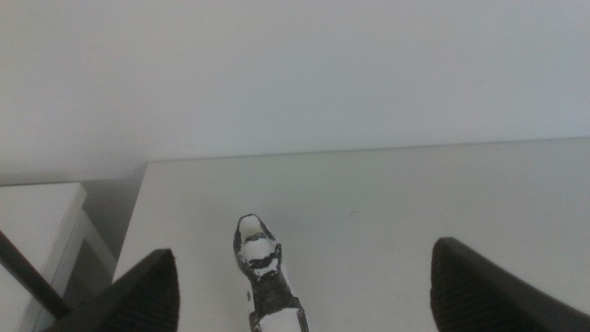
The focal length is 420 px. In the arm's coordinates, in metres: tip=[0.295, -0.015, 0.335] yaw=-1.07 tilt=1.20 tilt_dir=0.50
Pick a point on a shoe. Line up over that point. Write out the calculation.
Shoe: at (265, 276)
Going straight down, the gripper lands: below the picture
Gap right in the picture ≈ -0.034 m
Gap up in the picture ≈ 0.168 m
Picture right, in the arm's axes = (cos(yaw), sin(yaw)) = (cos(-1.07), sin(-1.07)) = (0.480, -0.877)
Picture up, in the arm's axes = (-sin(yaw), cos(yaw)) = (0.877, 0.480)
Move = gap right × picture right + gap up × picture up = -0.034 × (0.480, -0.877) + 0.168 × (0.877, 0.480) = (0.131, 0.110) m
New position = tip + move = (0.295, -0.015) + (0.131, 0.110) = (0.426, 0.095) m
Length of the move = √(0.131² + 0.110²) = 0.171 m
Lined up before the move (within 0.02 m)? 0.171 ≥ 0.02, so no
